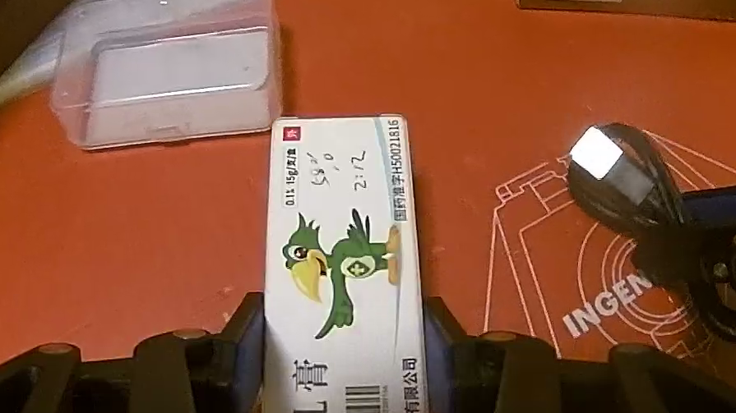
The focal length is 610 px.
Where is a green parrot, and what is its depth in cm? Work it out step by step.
Pixel: (354, 259)
Edge pixels: (294, 283), (399, 238)
Apparent size = √((399 − 294)² + (283 − 238)²) = 114 px
Actual size ≈ 2.8 cm
Distance from the camera = focal length × actual size / apparent size = 610 × 2.8 / 114 = 15.0 cm
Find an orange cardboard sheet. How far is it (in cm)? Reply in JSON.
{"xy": [25, 240], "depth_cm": 20.3}
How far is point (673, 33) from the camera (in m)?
0.256
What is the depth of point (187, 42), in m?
0.245
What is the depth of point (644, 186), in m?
0.184
